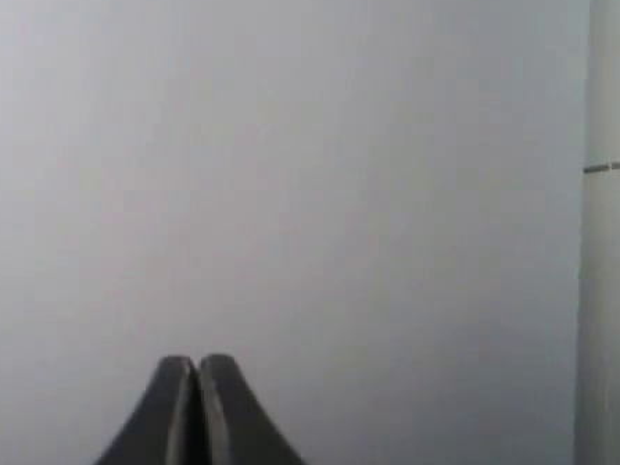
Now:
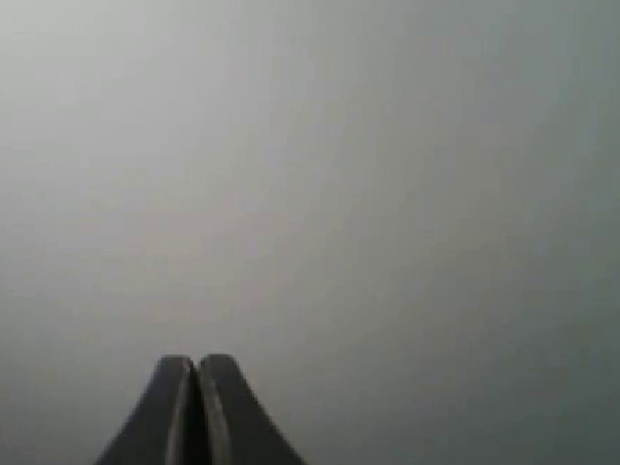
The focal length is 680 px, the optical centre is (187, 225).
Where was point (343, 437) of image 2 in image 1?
out of view
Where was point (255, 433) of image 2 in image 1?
on the gripper
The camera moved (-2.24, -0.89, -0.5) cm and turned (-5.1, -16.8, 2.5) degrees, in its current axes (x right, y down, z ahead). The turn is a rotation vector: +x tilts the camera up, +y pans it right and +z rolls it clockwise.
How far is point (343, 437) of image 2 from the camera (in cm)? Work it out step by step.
Match in image 1: out of view, so can't triangulate
Depth ≈ 86.8 cm
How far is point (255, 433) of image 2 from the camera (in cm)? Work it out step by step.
Match in image 1: it moves with the camera, so can't triangulate
Depth ≈ 8.8 cm
